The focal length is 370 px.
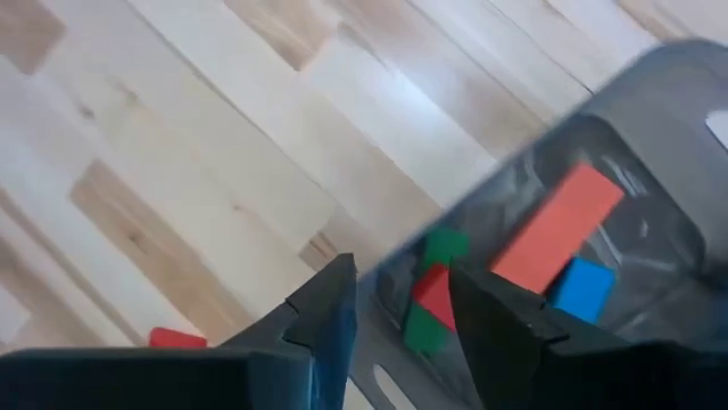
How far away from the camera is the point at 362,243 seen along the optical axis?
9.39 inches

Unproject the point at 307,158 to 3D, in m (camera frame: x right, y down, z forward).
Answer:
(-0.039, -0.032, 0.240)

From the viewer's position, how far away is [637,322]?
220 mm

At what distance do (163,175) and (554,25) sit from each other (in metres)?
0.268

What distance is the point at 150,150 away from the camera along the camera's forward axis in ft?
0.828

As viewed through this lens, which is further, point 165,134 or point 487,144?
point 165,134

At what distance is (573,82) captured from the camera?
0.711 ft

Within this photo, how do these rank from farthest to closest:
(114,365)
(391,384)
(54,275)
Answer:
(54,275) → (391,384) → (114,365)

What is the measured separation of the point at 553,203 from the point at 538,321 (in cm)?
15.7

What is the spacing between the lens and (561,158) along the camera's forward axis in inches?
8.68

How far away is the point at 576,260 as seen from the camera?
8.10 inches

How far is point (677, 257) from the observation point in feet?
0.705

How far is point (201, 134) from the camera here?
0.247 meters

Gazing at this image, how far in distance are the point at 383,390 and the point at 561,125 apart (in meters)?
0.200

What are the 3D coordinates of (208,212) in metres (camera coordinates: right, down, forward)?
(-0.109, 0.003, 0.250)

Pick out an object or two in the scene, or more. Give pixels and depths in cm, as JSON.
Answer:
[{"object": "grey bin", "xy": [637, 125], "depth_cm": 21.4}, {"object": "red bar", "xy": [560, 226], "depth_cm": 20.4}]

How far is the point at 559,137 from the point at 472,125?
0.051 m
